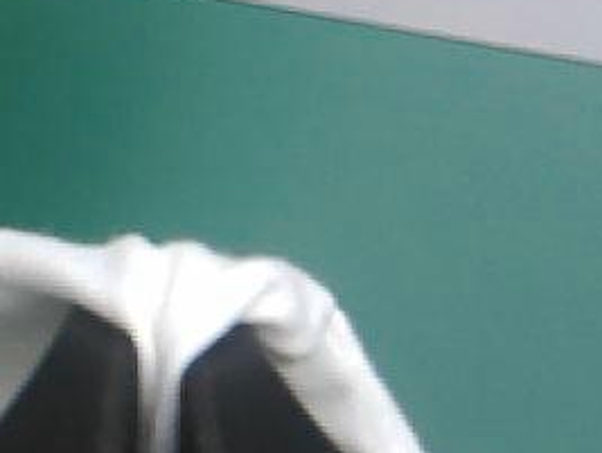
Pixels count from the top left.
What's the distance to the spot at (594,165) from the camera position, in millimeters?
640 mm.

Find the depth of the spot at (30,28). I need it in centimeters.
66.2 cm.

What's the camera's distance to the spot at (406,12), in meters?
1.658 m.

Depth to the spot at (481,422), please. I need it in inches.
22.2 in.

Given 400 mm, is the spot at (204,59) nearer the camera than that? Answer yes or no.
No.

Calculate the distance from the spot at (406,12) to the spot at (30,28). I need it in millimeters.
1065 mm.

